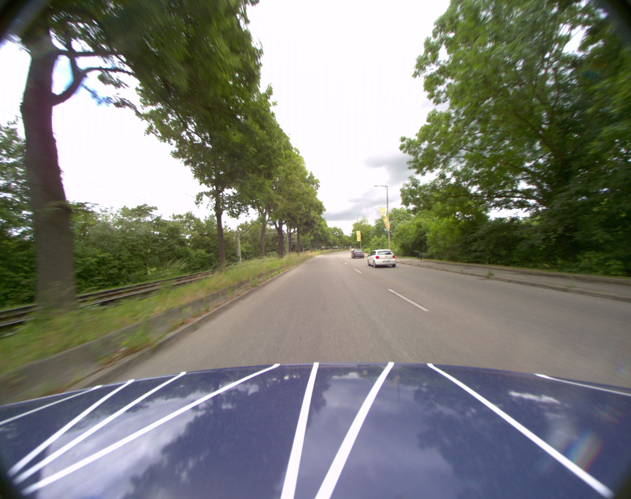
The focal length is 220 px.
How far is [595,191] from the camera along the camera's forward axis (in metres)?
9.00

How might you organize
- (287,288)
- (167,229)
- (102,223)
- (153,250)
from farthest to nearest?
(167,229) → (153,250) → (287,288) → (102,223)

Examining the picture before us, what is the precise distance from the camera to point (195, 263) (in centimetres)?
3012

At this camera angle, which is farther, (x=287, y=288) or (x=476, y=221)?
(x=476, y=221)

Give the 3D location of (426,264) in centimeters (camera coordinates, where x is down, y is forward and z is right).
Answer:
(99, 1677, 829)

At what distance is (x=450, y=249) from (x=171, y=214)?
120 ft

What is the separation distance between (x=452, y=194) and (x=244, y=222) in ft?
172

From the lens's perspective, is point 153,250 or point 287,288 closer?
point 287,288

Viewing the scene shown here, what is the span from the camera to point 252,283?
9106 millimetres

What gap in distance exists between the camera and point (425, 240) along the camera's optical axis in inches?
977

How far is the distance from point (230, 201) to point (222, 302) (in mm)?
7980

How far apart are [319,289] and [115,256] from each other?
63.7ft

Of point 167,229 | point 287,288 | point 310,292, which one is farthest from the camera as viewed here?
point 167,229

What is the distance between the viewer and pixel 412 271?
45.9 ft

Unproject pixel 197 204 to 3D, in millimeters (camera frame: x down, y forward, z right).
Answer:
(-2250, 10405, -5584)

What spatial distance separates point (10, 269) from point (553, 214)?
28375 millimetres

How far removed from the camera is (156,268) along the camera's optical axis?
2496 cm

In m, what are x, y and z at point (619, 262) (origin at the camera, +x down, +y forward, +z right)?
(0.41, 9.15, 12.52)

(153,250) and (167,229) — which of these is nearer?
(153,250)

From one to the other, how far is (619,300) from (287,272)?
1436 cm

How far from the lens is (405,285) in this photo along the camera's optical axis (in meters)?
9.34

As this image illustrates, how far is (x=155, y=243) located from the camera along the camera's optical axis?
23520mm

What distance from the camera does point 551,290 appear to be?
23.5 feet
